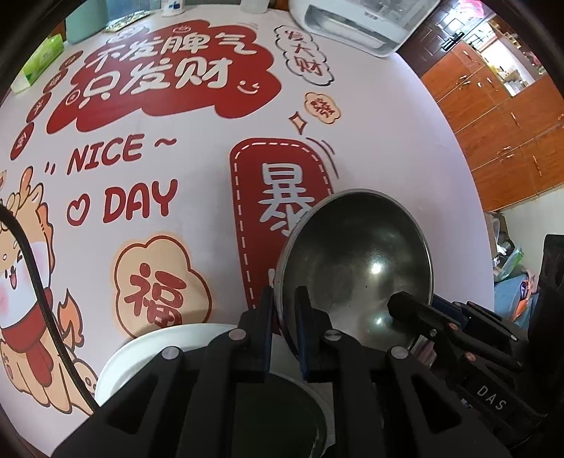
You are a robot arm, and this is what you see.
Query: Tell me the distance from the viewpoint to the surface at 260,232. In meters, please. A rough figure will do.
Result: Roughly 0.18 meters from the viewpoint.
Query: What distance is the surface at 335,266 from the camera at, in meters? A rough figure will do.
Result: About 0.14 meters from the camera.
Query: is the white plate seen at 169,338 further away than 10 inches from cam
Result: no
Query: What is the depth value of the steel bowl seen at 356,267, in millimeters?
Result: I'd estimate 139 millimeters.
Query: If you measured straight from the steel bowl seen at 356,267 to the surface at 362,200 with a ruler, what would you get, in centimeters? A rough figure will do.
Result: ~5 centimeters
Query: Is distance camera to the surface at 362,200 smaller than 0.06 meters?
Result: no
